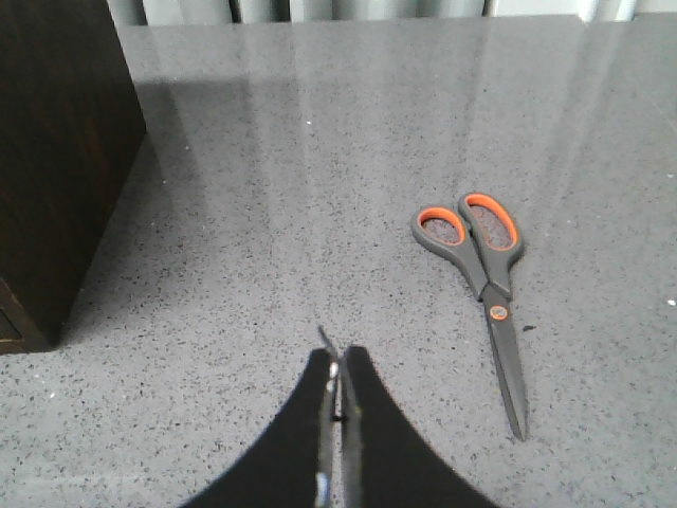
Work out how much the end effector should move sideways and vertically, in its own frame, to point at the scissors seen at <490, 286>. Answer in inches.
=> Right 4 in, down 3 in.
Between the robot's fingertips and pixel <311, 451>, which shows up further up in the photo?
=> The robot's fingertips.
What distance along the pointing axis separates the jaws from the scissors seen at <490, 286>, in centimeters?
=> 22 cm.
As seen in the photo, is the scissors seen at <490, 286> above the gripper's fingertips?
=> Yes.
